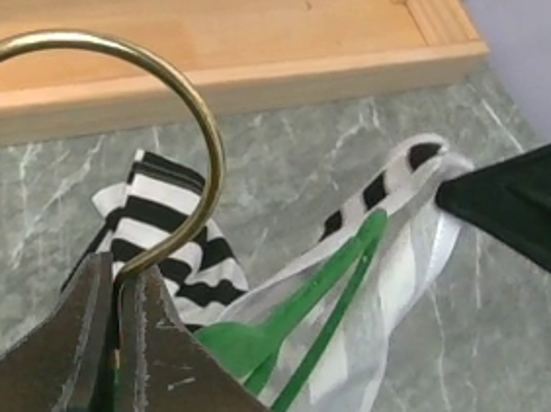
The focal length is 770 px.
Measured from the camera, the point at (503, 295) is 68.8 cm away.
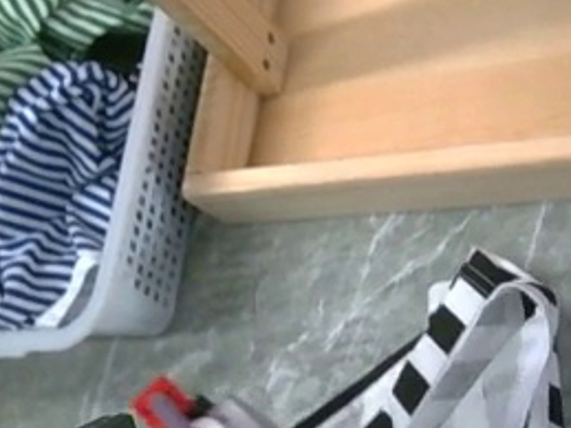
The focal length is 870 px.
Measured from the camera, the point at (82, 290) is 56.3 cm away.
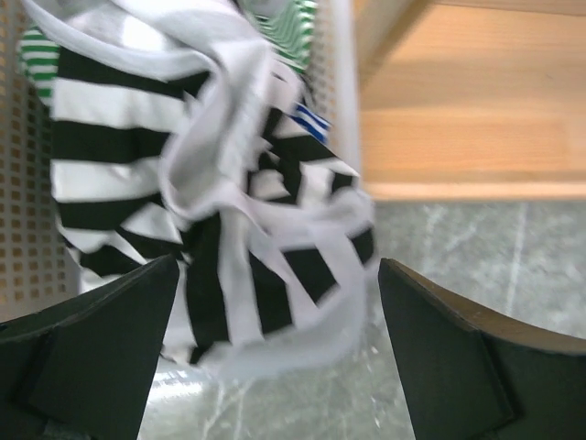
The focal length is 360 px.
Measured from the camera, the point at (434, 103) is 38.1 cm away.
